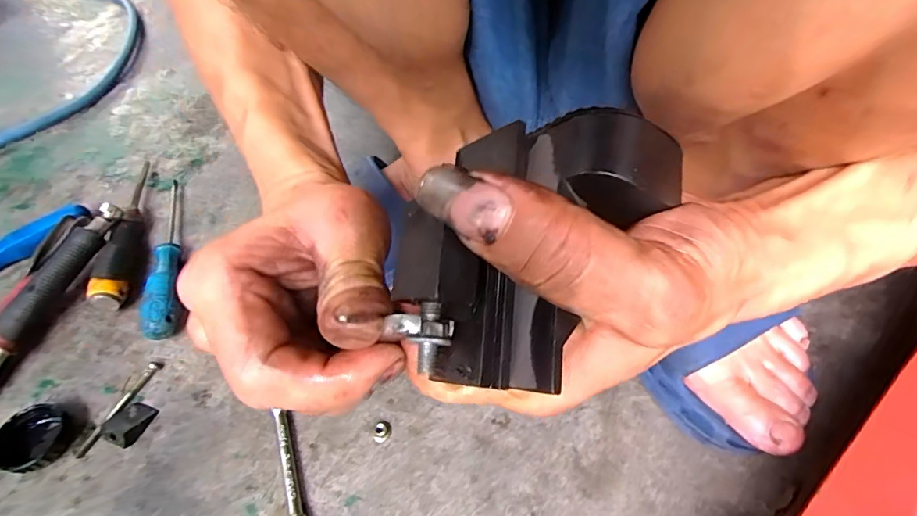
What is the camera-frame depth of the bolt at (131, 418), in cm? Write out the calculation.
Edges: (159, 361), (78, 458)
Real size parallel to the image plane ≈ 9.6 cm
Size in the image = √((159 - 78)² + (458 - 361)²) = 126 px
Focal length ≈ 460 px
Depth = focal length × real size / size in the image = 460 × 9.6 / 126 = 35.0 cm
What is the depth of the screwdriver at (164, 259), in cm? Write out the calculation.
Edges: (173, 179), (171, 336)
Real size parallel to the image plane ≈ 14.8 cm
Size in the image = √((173 - 171)² + (336 - 179)²) = 157 px
Depth = focal length × real size / size in the image = 460 × 14.8 / 157 = 43.4 cm
